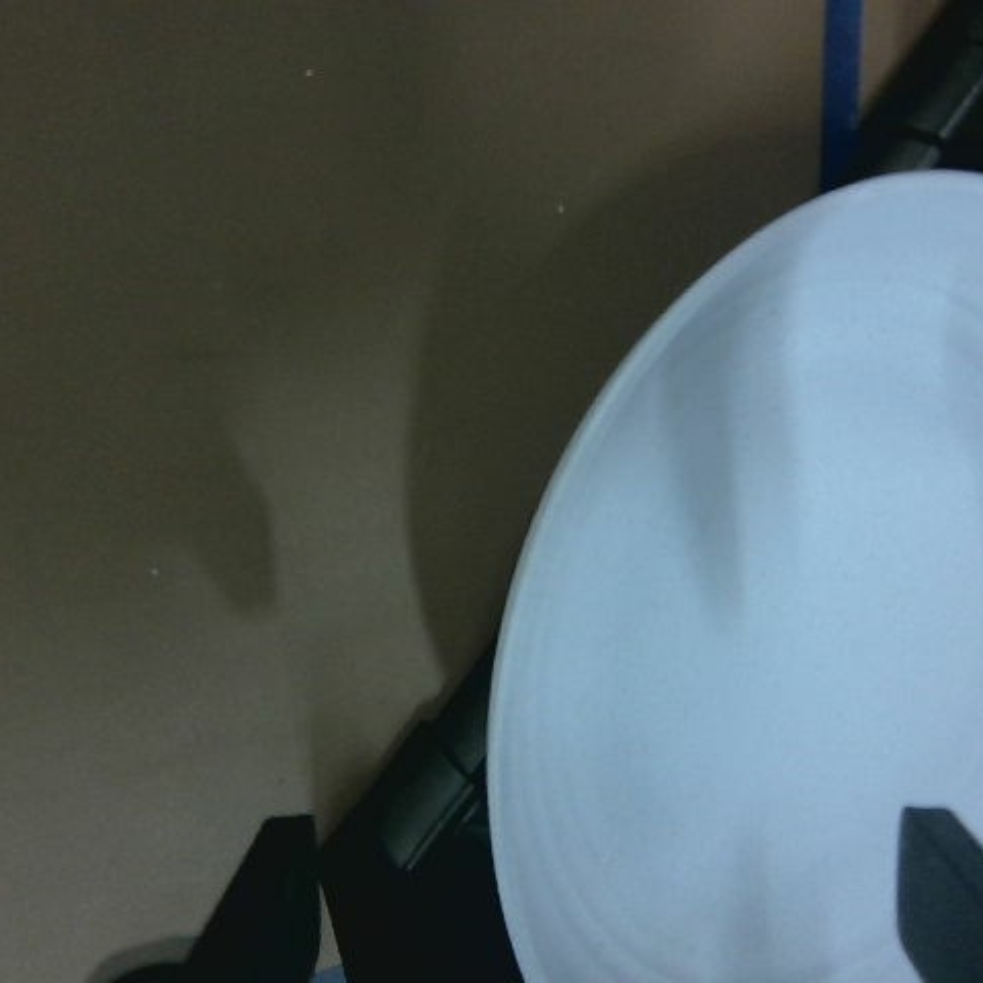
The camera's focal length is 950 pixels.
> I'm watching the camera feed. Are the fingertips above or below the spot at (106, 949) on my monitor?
above
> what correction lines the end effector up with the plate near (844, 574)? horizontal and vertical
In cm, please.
right by 6.1 cm, then up by 3.2 cm
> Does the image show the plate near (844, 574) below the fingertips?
no
